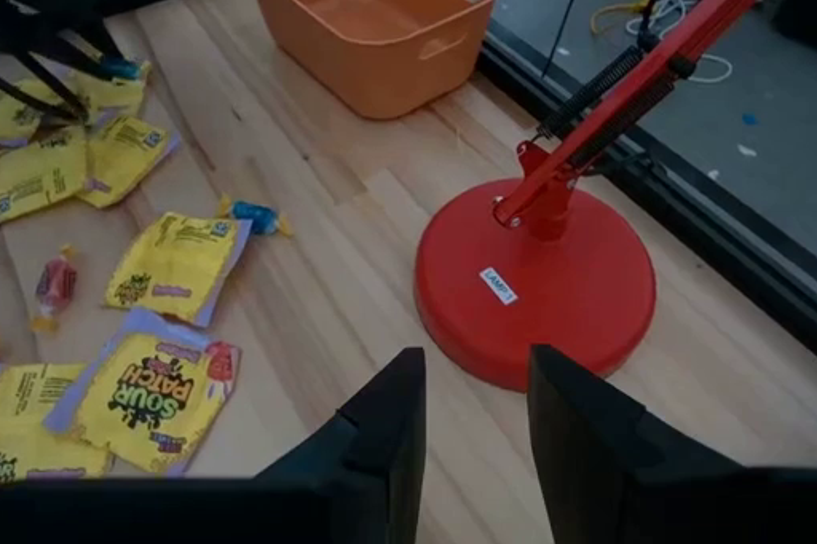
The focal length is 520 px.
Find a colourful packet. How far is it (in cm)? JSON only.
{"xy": [139, 409], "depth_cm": 27.5}
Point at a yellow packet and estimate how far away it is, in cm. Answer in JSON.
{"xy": [32, 176], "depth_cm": 36.9}
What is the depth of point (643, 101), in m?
0.251
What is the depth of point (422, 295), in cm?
31.1
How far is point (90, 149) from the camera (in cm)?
38.7
